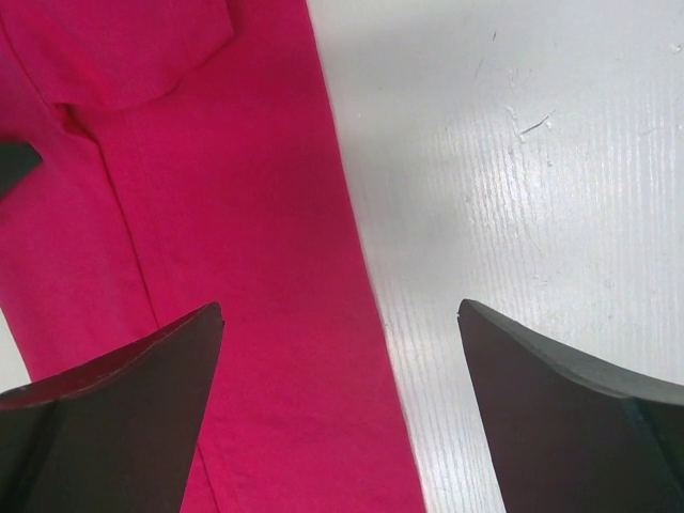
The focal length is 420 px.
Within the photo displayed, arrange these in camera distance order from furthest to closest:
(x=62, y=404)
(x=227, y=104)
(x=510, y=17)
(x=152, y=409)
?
1. (x=227, y=104)
2. (x=510, y=17)
3. (x=152, y=409)
4. (x=62, y=404)

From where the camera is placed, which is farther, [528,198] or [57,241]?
[57,241]

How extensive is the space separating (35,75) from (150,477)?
25.5cm

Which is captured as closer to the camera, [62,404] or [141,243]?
[62,404]

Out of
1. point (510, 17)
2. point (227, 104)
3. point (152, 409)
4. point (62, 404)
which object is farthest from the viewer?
point (227, 104)

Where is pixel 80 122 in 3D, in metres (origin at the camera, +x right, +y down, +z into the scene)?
(-0.159, -0.079, 0.249)

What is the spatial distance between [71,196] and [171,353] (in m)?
0.21

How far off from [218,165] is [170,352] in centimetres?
15.7

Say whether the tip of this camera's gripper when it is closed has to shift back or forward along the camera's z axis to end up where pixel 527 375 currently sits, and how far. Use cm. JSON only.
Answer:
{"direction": "back", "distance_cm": 5.2}

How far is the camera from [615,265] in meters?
0.22

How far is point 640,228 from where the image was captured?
0.21 meters

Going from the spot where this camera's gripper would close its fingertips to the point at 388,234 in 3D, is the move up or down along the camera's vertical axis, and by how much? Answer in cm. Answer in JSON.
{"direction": "up", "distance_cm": 2.9}

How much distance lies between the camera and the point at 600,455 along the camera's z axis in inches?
2.79

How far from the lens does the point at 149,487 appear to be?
94 mm

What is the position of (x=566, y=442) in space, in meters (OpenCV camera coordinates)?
(0.042, 0.036, 0.081)

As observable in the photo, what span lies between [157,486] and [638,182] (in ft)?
0.77

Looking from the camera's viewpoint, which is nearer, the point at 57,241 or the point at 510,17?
the point at 510,17

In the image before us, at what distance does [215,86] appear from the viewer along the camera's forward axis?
0.23 metres

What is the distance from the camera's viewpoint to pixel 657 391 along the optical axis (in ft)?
0.23

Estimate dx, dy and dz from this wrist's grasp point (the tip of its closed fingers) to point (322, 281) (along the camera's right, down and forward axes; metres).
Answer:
(-0.013, -0.003, 0.094)

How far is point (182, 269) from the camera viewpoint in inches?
10.40

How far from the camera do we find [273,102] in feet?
0.74

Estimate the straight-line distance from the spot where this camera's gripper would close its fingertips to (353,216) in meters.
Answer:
0.09

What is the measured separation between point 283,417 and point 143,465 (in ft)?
0.66

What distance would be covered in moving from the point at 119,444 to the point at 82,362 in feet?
0.83

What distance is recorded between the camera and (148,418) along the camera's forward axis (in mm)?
94

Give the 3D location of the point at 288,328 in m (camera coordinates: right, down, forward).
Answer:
(-0.037, 0.045, 0.262)
